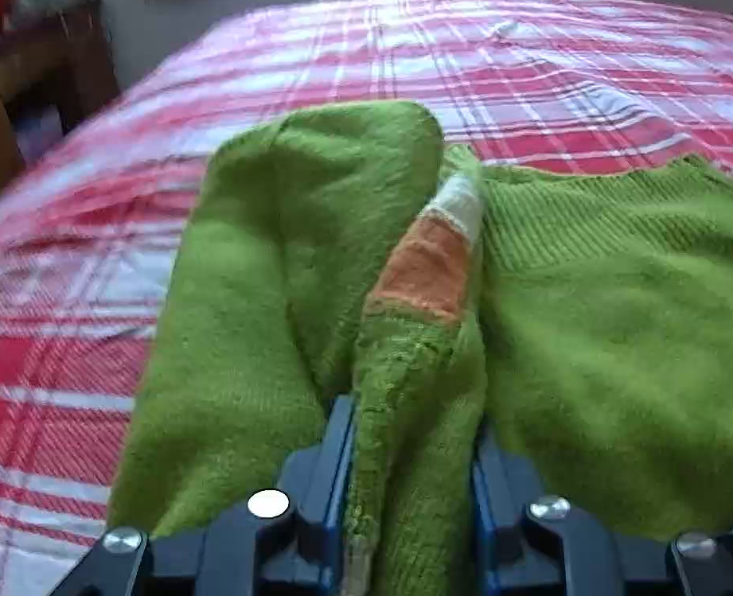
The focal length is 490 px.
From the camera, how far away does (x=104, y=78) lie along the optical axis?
1767mm

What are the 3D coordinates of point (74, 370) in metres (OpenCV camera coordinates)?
(-0.132, 0.033, 0.190)

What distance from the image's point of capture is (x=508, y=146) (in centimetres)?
31.0

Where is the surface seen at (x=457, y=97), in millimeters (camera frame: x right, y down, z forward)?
(76, -174, 393)

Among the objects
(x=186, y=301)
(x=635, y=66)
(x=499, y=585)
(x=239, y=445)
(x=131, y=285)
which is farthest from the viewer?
(x=635, y=66)

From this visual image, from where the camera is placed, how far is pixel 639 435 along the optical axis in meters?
0.124

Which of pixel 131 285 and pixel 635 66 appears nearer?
pixel 131 285

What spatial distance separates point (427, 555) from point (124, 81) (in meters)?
2.383

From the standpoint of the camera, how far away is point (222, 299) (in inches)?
6.40

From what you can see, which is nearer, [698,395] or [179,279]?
[698,395]

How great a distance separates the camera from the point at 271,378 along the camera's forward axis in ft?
0.458

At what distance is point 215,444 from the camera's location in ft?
0.391

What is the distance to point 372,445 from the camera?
0.096m

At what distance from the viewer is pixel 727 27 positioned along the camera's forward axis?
75.6cm

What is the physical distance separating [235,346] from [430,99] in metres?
0.323

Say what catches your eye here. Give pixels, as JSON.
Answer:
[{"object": "orange-white cuff band", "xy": [437, 259]}]

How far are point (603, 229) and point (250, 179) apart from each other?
0.545ft

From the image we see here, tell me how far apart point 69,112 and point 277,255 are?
202.2cm
